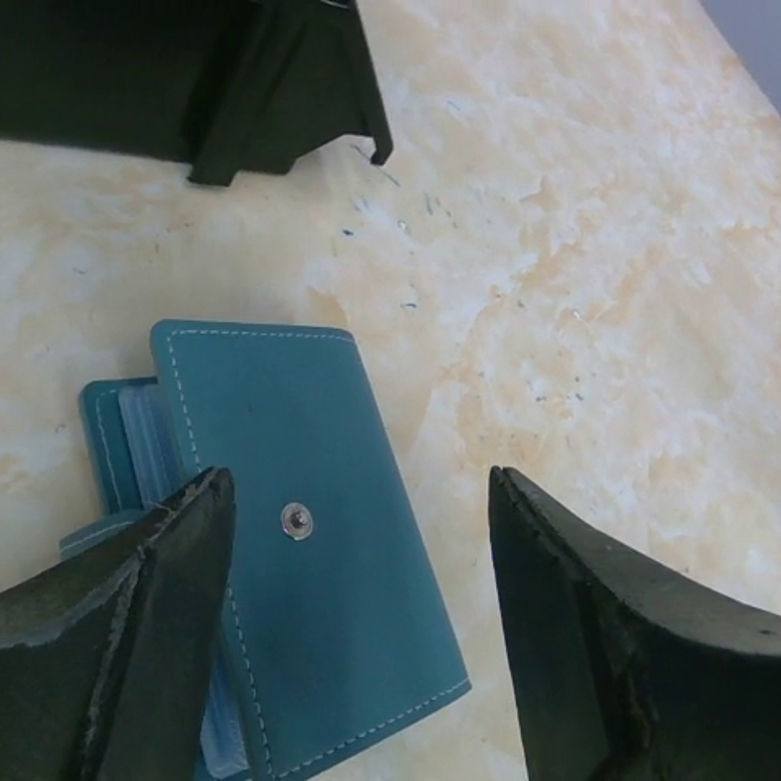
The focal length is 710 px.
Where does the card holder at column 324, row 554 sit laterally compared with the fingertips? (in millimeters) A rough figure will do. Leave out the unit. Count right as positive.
-8
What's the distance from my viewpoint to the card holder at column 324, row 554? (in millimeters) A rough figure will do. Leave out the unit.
164
